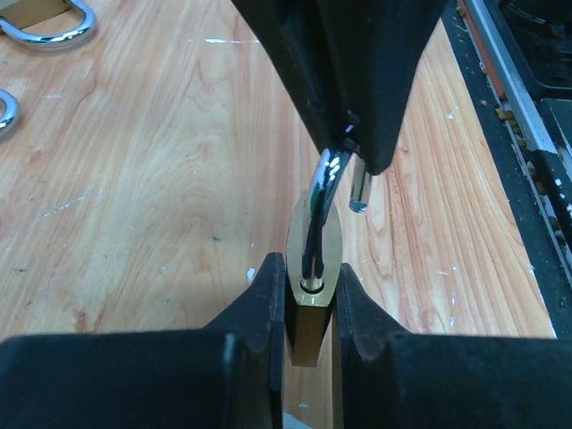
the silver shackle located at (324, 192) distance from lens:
88 mm
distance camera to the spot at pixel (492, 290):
173 mm
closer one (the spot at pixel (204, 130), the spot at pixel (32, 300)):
The spot at pixel (32, 300)
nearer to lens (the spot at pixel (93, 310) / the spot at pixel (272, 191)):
The spot at pixel (93, 310)
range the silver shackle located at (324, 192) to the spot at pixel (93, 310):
131 mm
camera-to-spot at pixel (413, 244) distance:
188 mm
